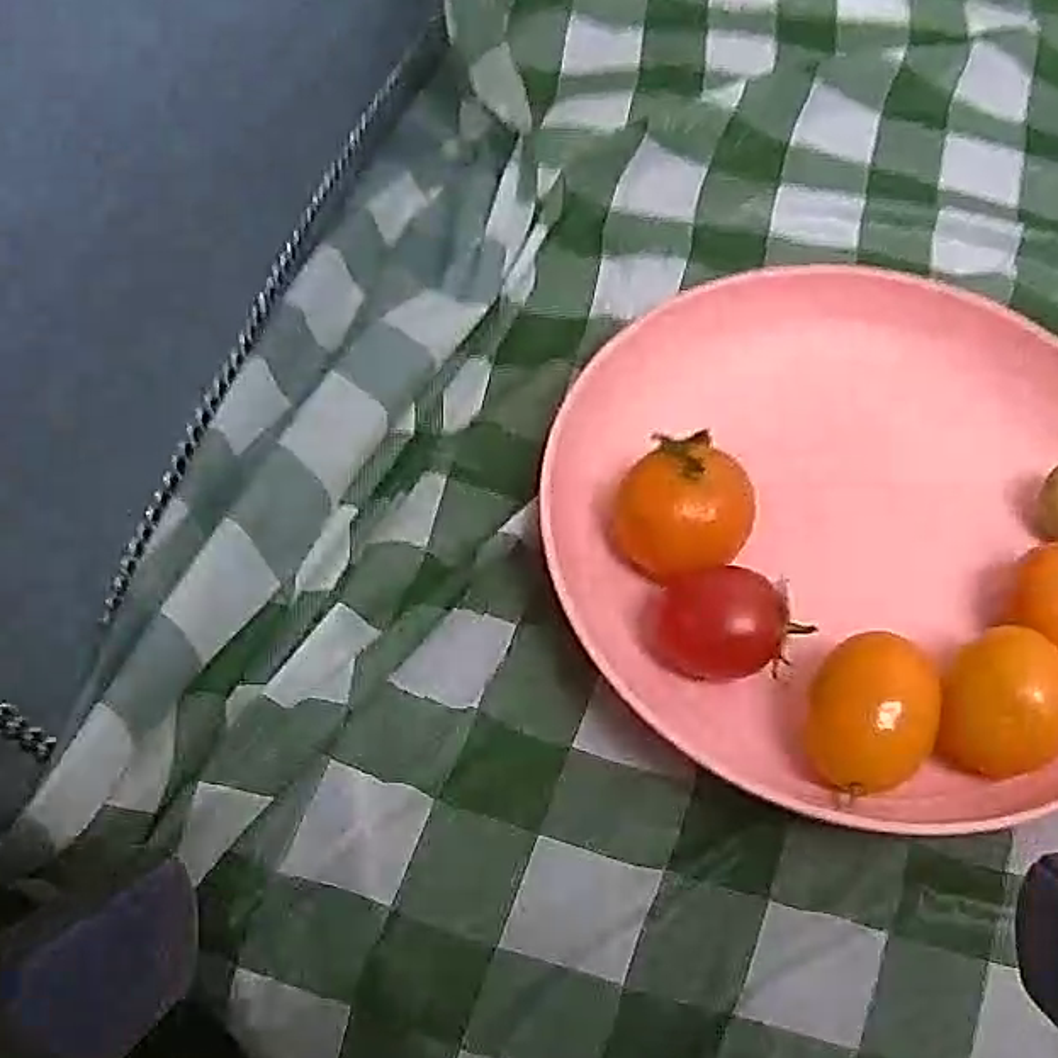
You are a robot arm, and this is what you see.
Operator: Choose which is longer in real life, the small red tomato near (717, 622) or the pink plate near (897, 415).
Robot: The pink plate
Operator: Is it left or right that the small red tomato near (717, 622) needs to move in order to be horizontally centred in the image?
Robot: Left
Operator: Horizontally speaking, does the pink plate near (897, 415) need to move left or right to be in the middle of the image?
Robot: Left
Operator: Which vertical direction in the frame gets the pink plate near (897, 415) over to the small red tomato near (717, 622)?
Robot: Down
